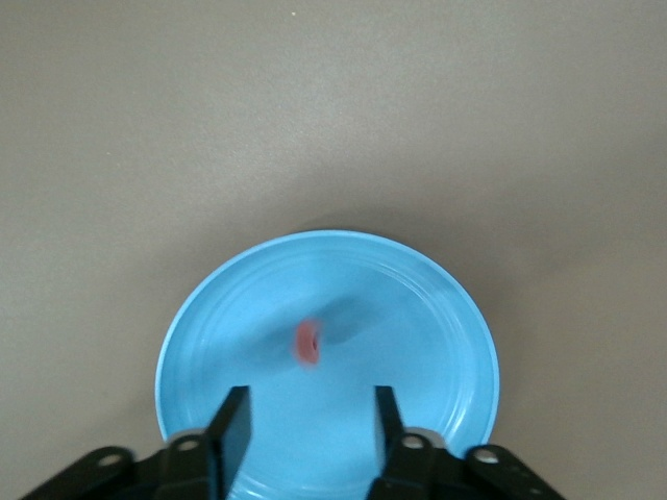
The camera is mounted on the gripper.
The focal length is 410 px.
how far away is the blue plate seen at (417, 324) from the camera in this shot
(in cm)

Approximately 24.1cm

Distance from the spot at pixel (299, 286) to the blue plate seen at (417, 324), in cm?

Approximately 7.4cm

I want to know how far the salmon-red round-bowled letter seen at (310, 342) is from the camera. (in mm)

Approximately 240mm

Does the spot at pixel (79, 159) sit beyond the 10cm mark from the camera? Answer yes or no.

Yes

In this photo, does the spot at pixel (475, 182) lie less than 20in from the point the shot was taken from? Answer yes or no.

Yes

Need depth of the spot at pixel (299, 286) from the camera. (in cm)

Approximately 23.5cm

